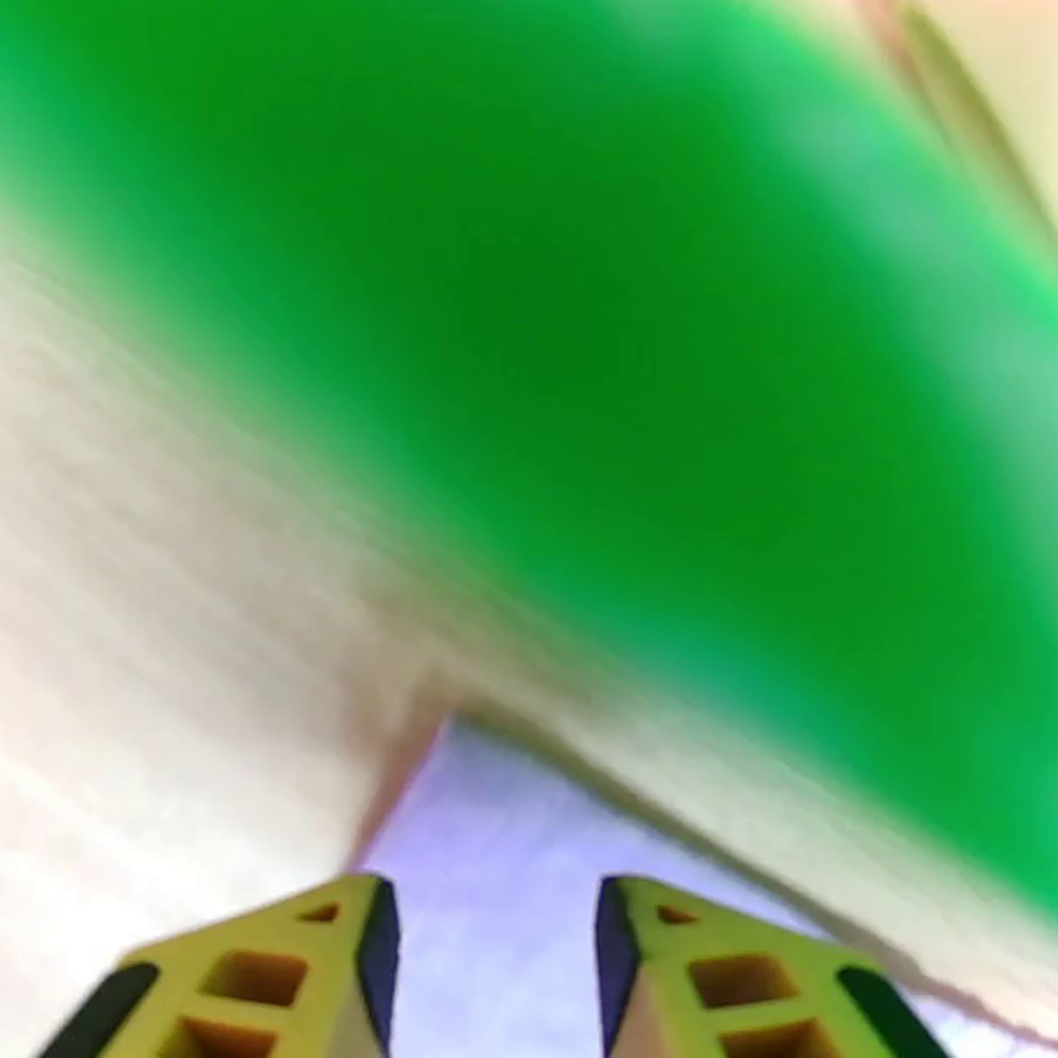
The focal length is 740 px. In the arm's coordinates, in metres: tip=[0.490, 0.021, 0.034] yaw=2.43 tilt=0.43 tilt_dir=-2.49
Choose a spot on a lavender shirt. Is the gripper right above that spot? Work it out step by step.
Lavender shirt: at (535, 813)
Where the gripper would land: (492, 836)
Offset right in the image ≈ 0.007 m
Offset up in the image ≈ 0.004 m
Image right, in the arm's axes = (cos(yaw), sin(yaw)) = (cos(2.43), sin(2.43)) = (-0.757, 0.653)
Image up, in the arm's axes = (-sin(yaw), cos(yaw)) = (-0.653, -0.757)
Move = offset right × image right + offset up × image up = 0.007 × (-0.757, 0.653) + 0.004 × (-0.653, -0.757) = (-0.008, 0.002) m
Goal = tip + move = (0.490, 0.021) + (-0.008, 0.002) = (0.482, 0.023) m
Length of the move = √((-0.008)² + 0.002²) = 0.008 m
Lined up (within 0.02 m)? 0.008 < 0.02, so yes
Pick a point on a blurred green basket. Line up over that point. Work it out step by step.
Blurred green basket: at (689, 385)
Where the gripper would land: (492, 836)
Offset right in the image ≈ 0.030 m
Offset up in the image ≈ 0.072 m
Image right, in the arm's axes = (cos(yaw), sin(yaw)) = (cos(2.43), sin(2.43)) = (-0.757, 0.653)
Image up, in the arm's axes = (-sin(yaw), cos(yaw)) = (-0.653, -0.757)
Move = offset right × image right + offset up × image up = 0.030 × (-0.757, 0.653) + 0.072 × (-0.653, -0.757) = (-0.070, -0.035) m
Goal = tip + move = (0.490, 0.021) + (-0.070, -0.035) = (0.420, -0.014) m
Length of the move = √((-0.070)² + (-0.035)²) = 0.078 m
Lined up to begin with (within 0.02 m)? 0.078 ≥ 0.02, so no
